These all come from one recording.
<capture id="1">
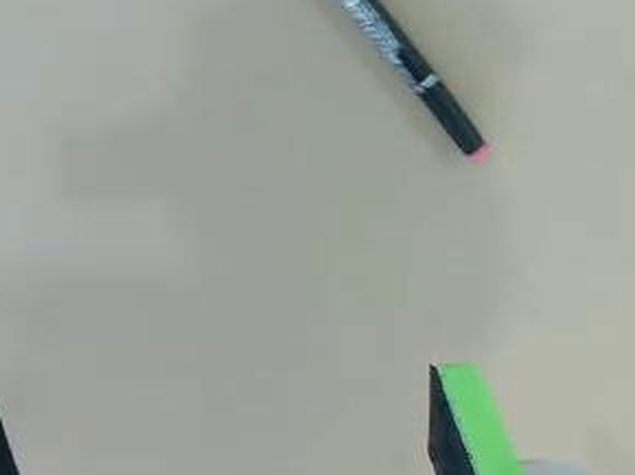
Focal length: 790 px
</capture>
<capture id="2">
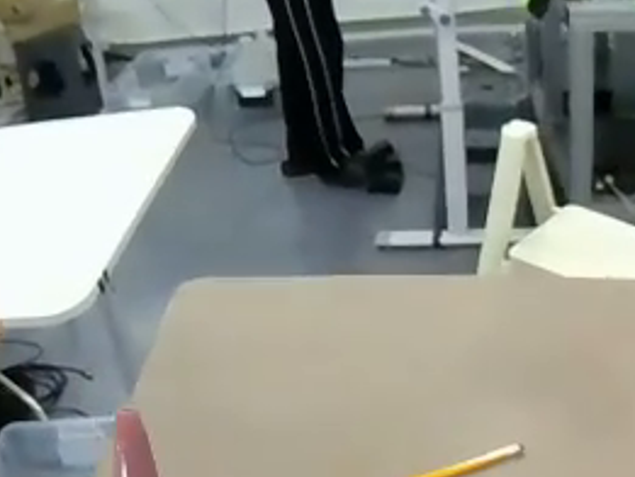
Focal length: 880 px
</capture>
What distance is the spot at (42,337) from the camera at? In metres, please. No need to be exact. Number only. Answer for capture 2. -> 2.57
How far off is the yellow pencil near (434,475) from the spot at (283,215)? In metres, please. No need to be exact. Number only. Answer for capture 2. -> 2.23
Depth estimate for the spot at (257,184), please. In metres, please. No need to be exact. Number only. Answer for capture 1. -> 0.31
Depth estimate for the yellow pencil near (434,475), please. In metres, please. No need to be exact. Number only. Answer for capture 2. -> 0.71
